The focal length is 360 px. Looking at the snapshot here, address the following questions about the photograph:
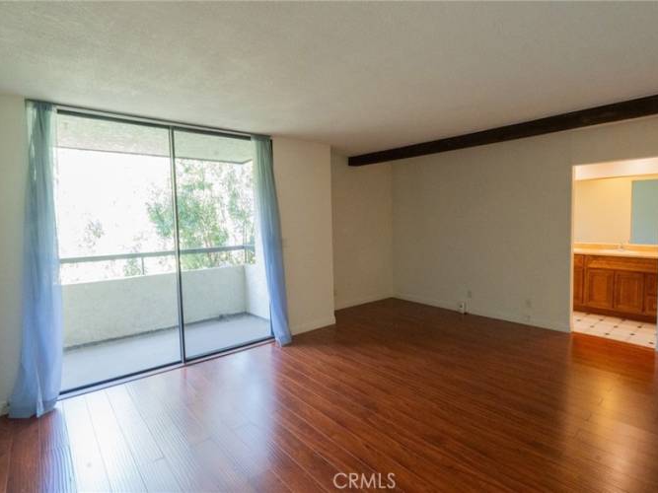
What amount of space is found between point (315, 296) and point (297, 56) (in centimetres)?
333

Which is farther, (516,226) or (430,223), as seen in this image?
(430,223)

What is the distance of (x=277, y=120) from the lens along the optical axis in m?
3.78

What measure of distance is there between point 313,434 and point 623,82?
3648 mm

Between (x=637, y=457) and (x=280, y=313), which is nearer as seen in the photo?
(x=637, y=457)

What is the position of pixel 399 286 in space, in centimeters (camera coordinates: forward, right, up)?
(675, 135, -76)

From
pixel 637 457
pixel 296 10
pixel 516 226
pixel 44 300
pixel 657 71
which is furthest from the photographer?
pixel 516 226

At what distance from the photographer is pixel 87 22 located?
6.19 ft

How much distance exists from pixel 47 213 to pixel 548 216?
5.39 meters

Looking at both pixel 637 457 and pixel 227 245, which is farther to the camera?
pixel 227 245

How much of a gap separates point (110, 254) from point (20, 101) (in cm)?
198

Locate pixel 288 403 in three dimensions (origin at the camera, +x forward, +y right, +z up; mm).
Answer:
(3000, -333, -1319)

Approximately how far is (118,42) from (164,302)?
134 inches

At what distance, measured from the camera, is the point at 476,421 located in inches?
102

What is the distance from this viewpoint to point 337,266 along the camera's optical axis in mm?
6085

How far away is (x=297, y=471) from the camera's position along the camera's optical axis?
7.17ft

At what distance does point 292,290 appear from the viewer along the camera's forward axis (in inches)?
187

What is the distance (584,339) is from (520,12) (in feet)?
12.9

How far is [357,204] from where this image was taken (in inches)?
248

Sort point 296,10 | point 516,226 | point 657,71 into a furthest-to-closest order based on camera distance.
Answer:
point 516,226 → point 657,71 → point 296,10

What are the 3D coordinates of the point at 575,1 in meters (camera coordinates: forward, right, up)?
(1.71, 1.22, 1.22)

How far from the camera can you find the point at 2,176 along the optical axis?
292 centimetres

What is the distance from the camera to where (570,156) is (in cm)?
429
